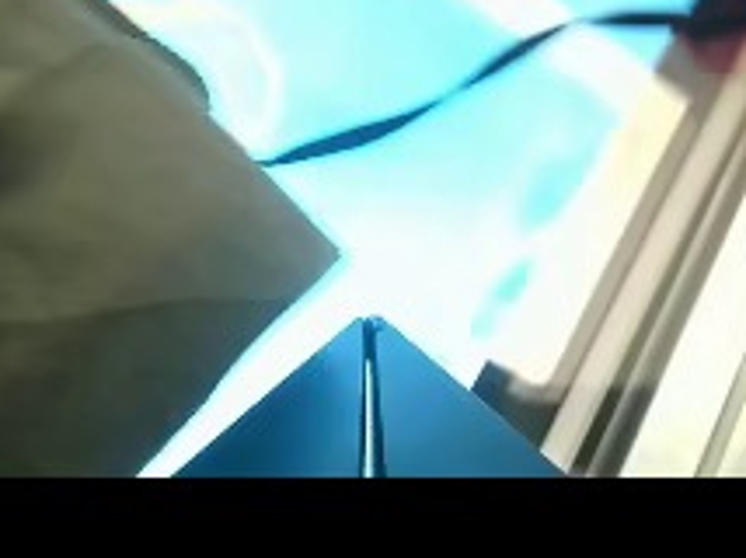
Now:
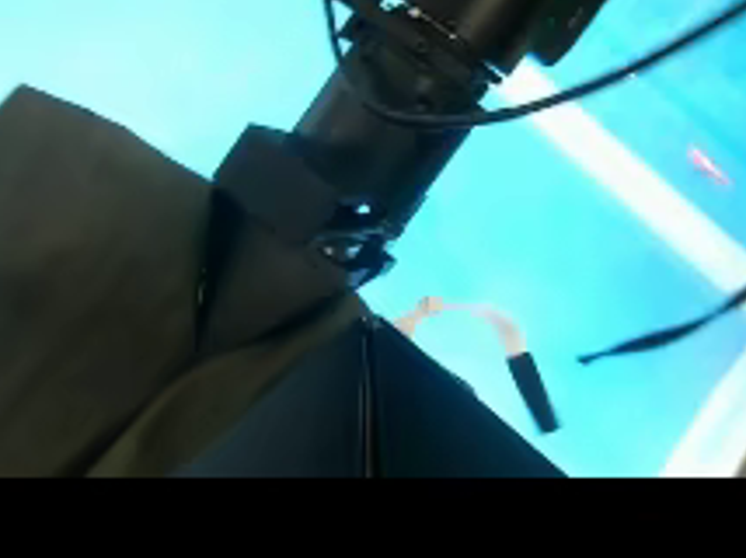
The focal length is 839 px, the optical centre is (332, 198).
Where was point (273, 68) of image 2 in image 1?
out of view
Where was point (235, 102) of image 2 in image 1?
out of view
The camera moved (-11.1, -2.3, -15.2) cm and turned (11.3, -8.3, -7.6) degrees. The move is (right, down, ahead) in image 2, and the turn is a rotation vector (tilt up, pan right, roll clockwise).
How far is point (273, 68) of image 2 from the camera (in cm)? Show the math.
In image 1: out of view, so can't triangulate
Depth ≈ 45.2 cm
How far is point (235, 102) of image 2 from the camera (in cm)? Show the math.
In image 1: out of view, so can't triangulate
Depth ≈ 43.7 cm
